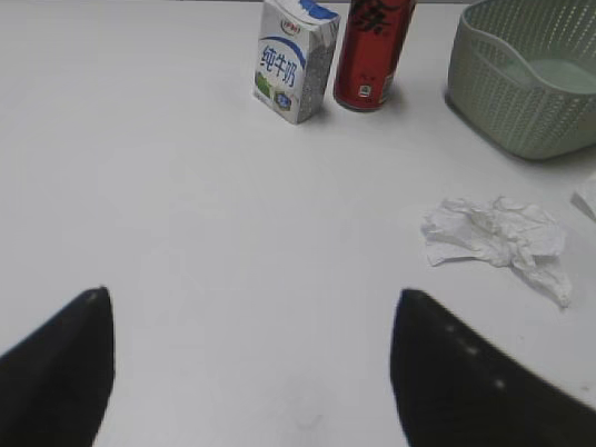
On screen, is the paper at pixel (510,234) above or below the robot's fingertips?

above

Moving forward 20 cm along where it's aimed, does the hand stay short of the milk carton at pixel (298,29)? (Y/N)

Y

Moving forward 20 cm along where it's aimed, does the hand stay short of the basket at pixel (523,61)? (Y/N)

Y

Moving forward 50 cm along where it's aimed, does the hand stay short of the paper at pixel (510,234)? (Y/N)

N

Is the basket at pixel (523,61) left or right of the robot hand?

right

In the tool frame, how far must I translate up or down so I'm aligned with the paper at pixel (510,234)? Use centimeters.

down by 11.5 cm

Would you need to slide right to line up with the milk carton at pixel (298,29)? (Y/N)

Y

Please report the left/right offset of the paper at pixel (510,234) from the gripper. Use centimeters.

right by 20.3 cm

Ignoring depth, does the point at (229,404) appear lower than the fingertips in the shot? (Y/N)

Y

